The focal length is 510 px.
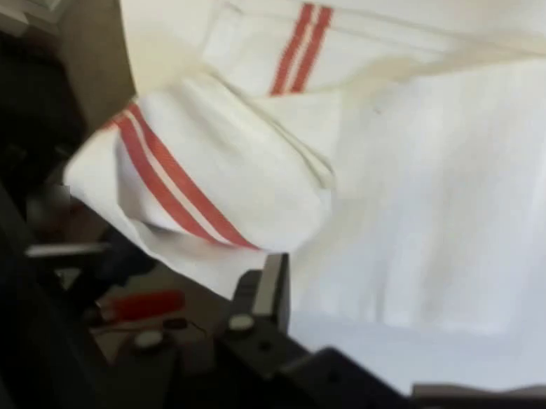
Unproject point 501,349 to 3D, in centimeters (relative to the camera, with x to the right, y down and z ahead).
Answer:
(12.4, 7.9, 26.7)

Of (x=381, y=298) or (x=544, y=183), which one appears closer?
(x=544, y=183)

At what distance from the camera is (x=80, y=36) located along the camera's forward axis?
1.75 m

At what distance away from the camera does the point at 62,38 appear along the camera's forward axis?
1.80 metres

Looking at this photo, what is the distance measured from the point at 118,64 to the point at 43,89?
23.3 centimetres

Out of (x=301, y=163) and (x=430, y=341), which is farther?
(x=301, y=163)

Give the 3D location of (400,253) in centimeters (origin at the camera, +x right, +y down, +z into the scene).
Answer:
(7.6, 2.9, 29.9)

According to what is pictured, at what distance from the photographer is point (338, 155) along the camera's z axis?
0.32 metres

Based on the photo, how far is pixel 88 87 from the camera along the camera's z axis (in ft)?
5.61

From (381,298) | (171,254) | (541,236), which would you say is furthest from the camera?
(171,254)

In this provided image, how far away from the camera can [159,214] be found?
1.192 ft

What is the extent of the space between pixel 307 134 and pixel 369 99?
4.7cm

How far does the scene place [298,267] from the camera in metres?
0.34

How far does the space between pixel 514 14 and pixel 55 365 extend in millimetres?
314

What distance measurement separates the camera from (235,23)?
370 mm

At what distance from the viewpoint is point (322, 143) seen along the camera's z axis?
330 millimetres

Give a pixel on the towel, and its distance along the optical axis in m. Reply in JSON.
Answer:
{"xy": [443, 181], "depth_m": 0.288}

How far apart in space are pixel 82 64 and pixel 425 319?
1.68 meters
